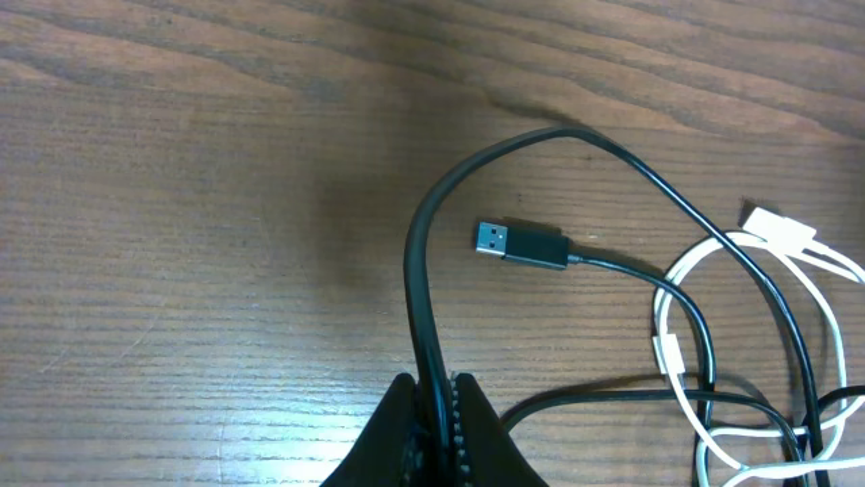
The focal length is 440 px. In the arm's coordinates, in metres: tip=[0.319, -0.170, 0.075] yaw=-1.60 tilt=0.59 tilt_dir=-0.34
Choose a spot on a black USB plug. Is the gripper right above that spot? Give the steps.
Black USB plug: pixel (535, 248)
Where the gripper would land: (390, 348)
Offset right in the image ~ 0.060 m
Offset up in the image ~ 0.042 m
Image right, in the arm's axes = (cos(yaw), sin(yaw)) = (cos(-1.60), sin(-1.60)) = (-0.029, -1.000)
Image up, in the arm's axes = (-sin(yaw), cos(yaw)) = (1.000, -0.029)
Move = offset right * image right + offset up * image up = 0.060 * (-0.029, -1.000) + 0.042 * (1.000, -0.029) = (0.040, -0.061) m
Goal = tip + move = (0.319, -0.170) + (0.040, -0.061) = (0.359, -0.231) m
Distance to move = sqrt(0.040**2 + (-0.061)**2) = 0.073 m
Lined up (within 0.02 m)? 0.073 >= 0.02, so no
